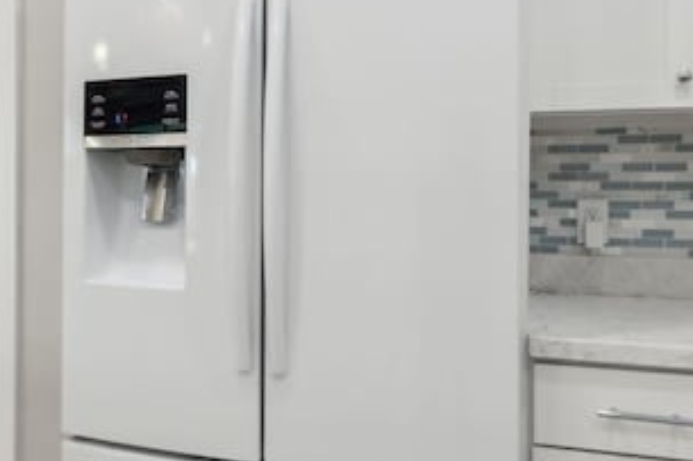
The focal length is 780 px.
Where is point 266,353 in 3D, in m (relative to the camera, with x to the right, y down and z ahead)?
(-0.15, 0.23, 1.44)

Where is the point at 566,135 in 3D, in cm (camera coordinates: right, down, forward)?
(59, -26, 218)

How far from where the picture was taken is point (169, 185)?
158 centimetres

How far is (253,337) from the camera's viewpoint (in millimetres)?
1431

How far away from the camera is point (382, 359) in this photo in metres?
1.40

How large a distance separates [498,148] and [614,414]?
1.83 feet

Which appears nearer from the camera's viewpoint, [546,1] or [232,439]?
[232,439]

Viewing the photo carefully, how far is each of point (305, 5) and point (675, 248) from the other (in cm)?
125

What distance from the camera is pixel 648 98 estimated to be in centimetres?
187

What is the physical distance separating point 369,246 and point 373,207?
7 centimetres

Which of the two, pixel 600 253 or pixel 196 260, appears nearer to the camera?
pixel 196 260

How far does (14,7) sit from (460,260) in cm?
127

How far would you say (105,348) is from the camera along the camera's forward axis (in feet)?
5.03

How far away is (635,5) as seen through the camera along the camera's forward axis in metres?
1.86

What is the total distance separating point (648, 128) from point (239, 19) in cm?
122

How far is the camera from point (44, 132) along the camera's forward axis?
1856 mm

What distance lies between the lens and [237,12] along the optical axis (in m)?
1.42

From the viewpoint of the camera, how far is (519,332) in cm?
138

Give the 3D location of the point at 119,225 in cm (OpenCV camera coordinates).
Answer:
(-48, -1, 160)

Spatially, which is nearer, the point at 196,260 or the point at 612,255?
the point at 196,260

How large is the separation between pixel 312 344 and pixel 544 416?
477mm
